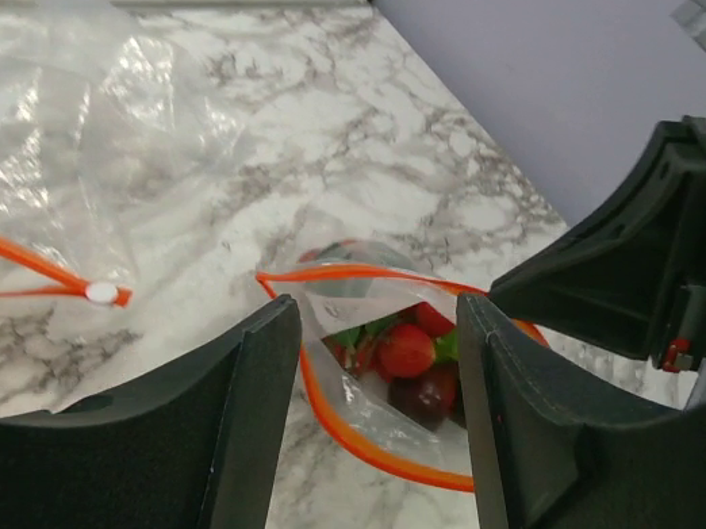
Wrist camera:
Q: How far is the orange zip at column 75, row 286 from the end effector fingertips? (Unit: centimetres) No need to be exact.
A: 23
